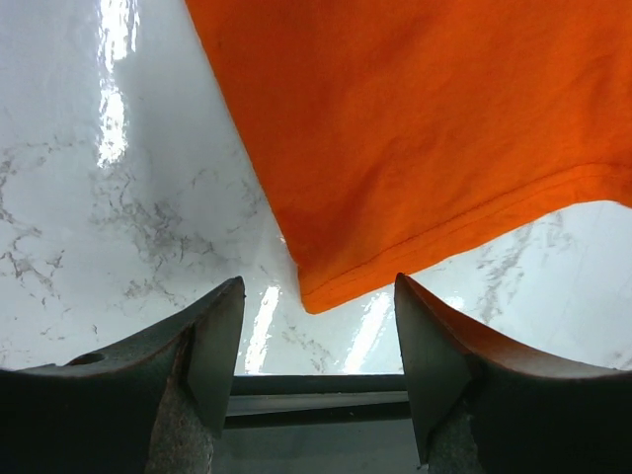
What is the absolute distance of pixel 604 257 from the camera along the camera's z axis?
21.0 cm

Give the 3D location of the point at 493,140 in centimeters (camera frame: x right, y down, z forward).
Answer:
(6.6, -3.8, 14.9)

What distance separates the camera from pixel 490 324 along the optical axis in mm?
216

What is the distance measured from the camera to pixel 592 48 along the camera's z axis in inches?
5.41

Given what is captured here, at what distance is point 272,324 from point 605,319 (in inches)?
8.49

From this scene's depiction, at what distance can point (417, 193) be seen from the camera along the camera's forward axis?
0.153m

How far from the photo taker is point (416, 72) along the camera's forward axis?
0.420 ft

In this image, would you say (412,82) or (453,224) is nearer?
(412,82)

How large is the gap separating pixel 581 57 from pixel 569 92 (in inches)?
0.47

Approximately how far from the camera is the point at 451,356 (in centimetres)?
8.5

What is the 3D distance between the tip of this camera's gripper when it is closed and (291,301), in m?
0.026

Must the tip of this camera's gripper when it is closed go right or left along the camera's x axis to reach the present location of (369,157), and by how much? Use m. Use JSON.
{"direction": "right", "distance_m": 0.019}

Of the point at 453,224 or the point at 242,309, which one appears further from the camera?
the point at 453,224

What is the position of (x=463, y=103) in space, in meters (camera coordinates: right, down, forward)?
(0.051, -0.049, 0.138)

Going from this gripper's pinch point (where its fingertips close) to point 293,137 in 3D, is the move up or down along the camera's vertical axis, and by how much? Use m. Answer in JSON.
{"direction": "up", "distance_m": 0.052}

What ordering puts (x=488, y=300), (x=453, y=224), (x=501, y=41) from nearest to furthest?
1. (x=501, y=41)
2. (x=453, y=224)
3. (x=488, y=300)

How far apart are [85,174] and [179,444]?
0.087 m

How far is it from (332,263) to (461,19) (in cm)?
9.7

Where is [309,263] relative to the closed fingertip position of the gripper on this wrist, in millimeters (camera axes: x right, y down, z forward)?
(-3, -9, 9)

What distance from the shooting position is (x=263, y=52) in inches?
4.47

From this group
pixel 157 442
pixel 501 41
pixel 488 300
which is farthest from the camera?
pixel 488 300

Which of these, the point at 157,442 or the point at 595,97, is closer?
the point at 157,442

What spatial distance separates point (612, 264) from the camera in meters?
0.215

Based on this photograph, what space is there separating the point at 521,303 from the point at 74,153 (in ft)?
0.716

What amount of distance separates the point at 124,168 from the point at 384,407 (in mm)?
197

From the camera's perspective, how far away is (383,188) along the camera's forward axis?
14.8cm

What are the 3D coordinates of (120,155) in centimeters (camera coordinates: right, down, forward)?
(-6.3, -2.6, 12.1)
